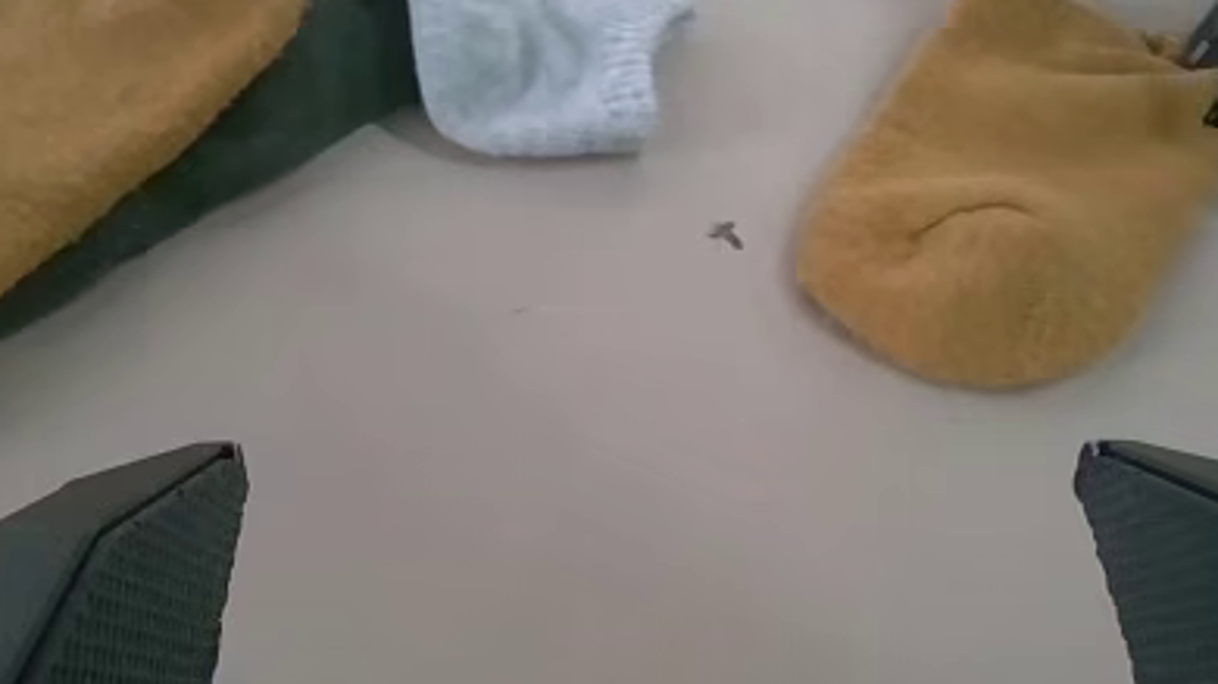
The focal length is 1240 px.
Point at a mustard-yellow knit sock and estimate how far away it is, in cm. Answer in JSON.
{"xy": [994, 235], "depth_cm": 24.5}
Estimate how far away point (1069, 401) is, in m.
0.243
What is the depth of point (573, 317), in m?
0.238
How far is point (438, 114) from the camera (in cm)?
26.5
